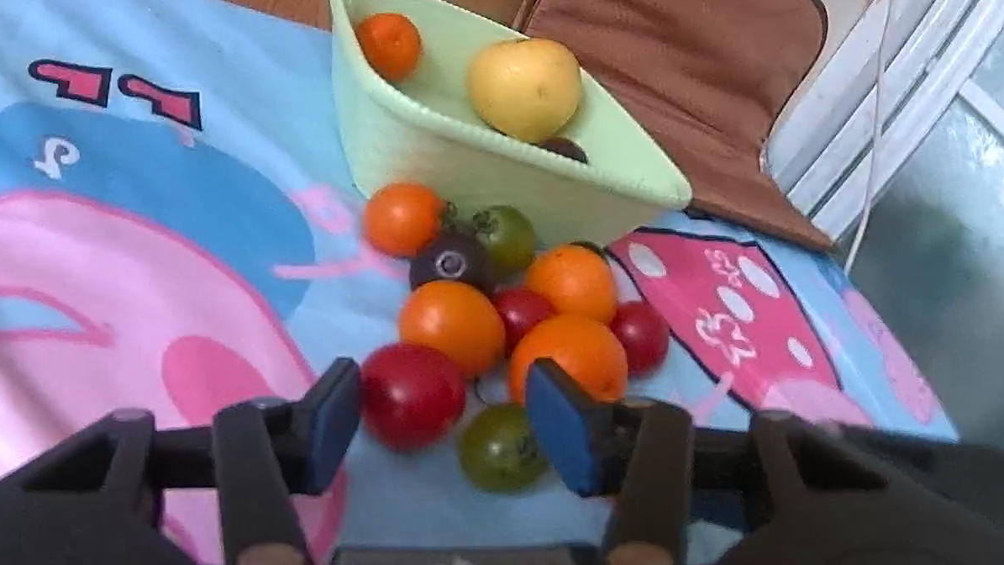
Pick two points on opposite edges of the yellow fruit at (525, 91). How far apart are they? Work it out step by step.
Real size ≈ 6.3 cm
Edges: (468, 99), (581, 84)
Size in pixels = √((581 − 468)² + (99 − 84)²) = 114 px
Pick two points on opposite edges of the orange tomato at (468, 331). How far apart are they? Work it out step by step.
Real size ≈ 3.4 cm
Edges: (408, 297), (502, 351)
Size in pixels = √((502 − 408)² + (351 − 297)²) = 108 px
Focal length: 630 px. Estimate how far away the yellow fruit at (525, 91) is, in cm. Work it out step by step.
Depth = focal length × real size ÷ size in pixels = 630 × 6.3 ÷ 114 = 34.8 cm
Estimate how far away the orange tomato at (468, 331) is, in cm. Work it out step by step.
Depth = focal length × real size ÷ size in pixels = 630 × 3.4 ÷ 108 = 19.8 cm
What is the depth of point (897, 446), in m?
0.146
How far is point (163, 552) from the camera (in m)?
0.055
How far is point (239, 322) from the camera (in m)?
0.175
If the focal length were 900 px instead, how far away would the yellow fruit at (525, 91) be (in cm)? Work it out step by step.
Depth = focal length × real size ÷ size in pixels = 900 × 6.3 ÷ 114 = 49.7 cm
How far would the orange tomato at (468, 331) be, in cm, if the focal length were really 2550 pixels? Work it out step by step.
Depth = focal length × real size ÷ size in pixels = 2550 × 3.4 ÷ 108 = 80.3 cm
